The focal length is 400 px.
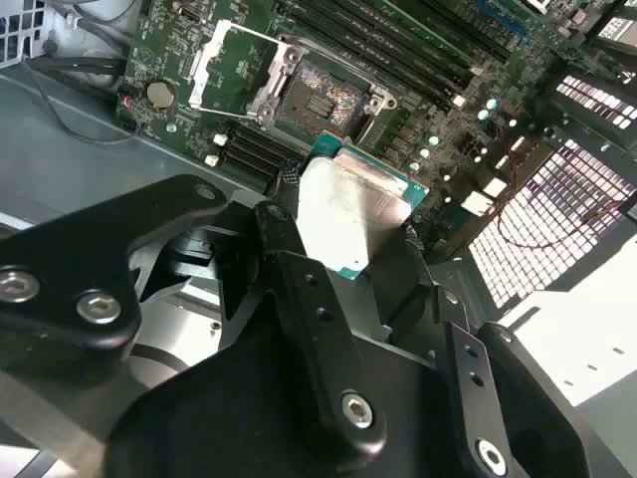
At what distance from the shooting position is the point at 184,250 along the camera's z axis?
0.105 m

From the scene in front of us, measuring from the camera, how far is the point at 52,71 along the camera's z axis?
1.006ft

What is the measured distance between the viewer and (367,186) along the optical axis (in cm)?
14.7

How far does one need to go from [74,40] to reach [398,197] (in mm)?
298

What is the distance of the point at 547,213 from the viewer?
272 mm

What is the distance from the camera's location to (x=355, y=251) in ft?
0.494

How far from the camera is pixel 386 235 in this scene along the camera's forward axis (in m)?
0.152

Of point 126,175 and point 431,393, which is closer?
point 431,393

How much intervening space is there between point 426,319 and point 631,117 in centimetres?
20.2

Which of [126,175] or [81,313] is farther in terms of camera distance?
[126,175]

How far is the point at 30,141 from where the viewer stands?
25.9 centimetres

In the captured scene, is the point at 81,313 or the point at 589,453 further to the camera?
the point at 589,453

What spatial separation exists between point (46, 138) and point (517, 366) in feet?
1.008

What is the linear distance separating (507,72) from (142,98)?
0.914 feet

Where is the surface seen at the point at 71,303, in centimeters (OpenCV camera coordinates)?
(-3.8, 1.0, 6.1)

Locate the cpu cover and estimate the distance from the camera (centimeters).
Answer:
(224,65), 29.3 centimeters

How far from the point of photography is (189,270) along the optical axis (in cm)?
10.8

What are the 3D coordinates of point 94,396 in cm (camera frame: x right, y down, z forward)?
(-3.2, 2.3, 5.7)
